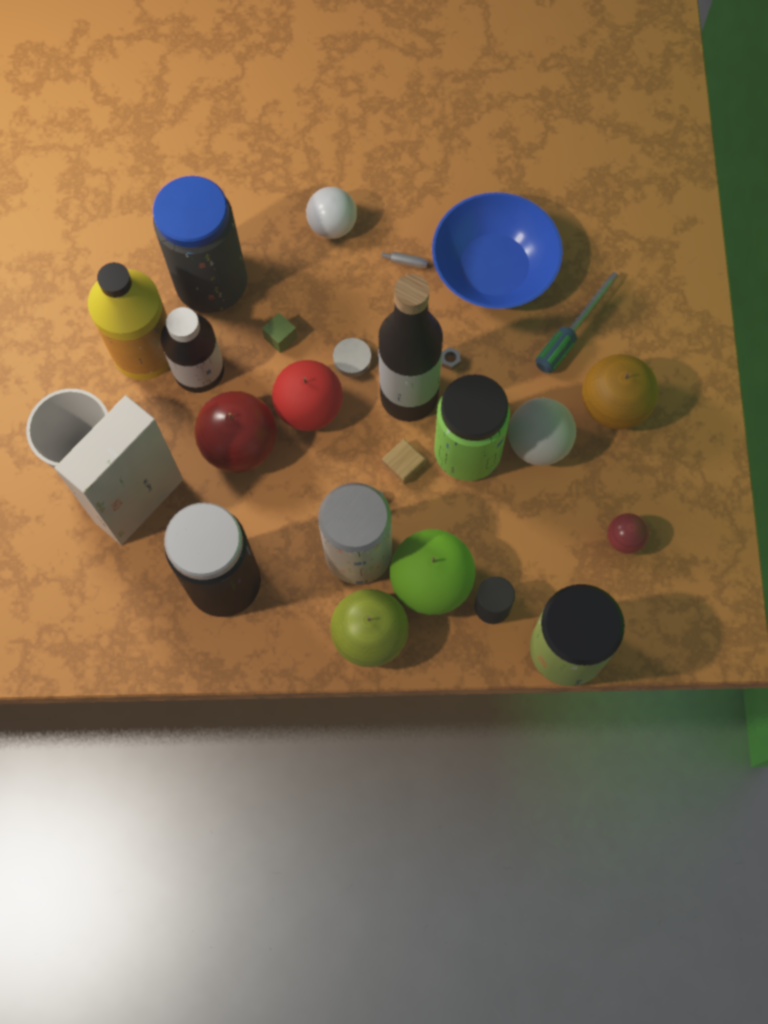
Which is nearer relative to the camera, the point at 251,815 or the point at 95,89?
the point at 95,89

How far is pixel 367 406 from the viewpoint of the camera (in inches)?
52.51

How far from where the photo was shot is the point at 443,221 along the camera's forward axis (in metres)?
1.36

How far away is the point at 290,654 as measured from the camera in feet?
4.12

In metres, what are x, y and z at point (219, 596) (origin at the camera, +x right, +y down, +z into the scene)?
(-0.150, 0.077, 1.187)

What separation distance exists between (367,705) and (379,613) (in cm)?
69.6

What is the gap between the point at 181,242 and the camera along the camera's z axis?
1.23 metres

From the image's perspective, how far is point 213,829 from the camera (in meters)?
1.82

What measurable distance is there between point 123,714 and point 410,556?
80.8 cm

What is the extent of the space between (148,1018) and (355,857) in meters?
0.35

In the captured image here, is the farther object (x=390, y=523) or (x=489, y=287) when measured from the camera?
(x=489, y=287)

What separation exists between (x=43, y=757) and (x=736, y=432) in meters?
1.08

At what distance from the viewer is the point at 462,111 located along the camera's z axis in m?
1.44

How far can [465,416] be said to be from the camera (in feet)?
3.92

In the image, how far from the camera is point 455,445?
1219 mm

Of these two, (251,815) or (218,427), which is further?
(251,815)

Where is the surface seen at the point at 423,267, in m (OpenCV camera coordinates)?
(0.042, -0.257, 1.374)
